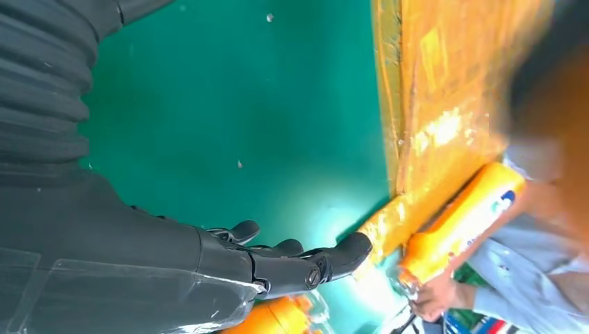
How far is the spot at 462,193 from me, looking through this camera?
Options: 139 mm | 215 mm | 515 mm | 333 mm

515 mm

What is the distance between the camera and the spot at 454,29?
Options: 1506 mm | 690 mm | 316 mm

316 mm

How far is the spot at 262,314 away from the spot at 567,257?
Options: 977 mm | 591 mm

591 mm

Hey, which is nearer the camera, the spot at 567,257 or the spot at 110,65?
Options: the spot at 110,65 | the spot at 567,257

the spot at 110,65

